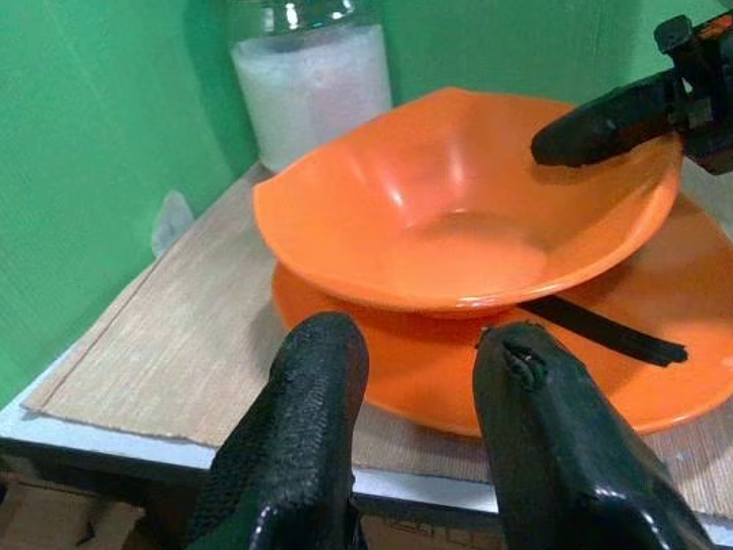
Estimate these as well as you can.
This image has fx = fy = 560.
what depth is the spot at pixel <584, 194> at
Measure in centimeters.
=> It's 27.7cm away.
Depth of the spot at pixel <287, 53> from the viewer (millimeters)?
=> Its depth is about 371mm.
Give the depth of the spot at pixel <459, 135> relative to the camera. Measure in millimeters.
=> Somewhere near 338mm.
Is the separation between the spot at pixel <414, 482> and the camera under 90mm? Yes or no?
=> no
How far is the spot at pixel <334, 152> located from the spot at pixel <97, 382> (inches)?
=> Straight line: 7.1in.
